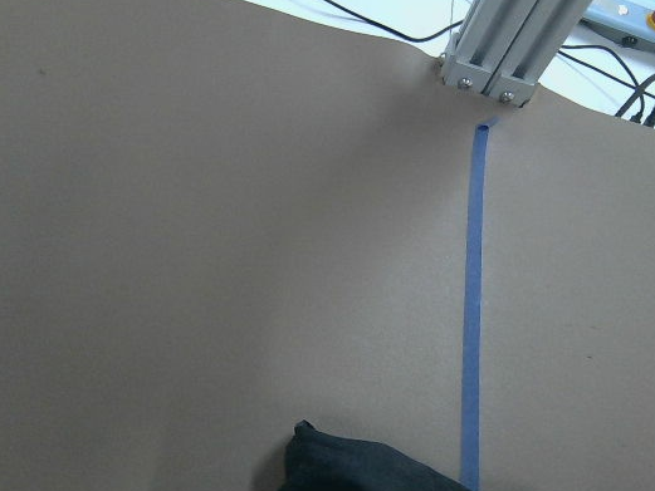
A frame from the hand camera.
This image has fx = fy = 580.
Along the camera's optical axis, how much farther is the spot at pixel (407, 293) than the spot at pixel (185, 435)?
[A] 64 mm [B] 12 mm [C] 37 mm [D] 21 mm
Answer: [A]
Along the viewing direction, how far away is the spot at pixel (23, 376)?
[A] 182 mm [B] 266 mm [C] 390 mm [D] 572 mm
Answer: [B]
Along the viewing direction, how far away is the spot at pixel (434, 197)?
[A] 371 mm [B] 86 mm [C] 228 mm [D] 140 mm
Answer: [A]
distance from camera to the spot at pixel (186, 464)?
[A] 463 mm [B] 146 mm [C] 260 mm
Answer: [C]
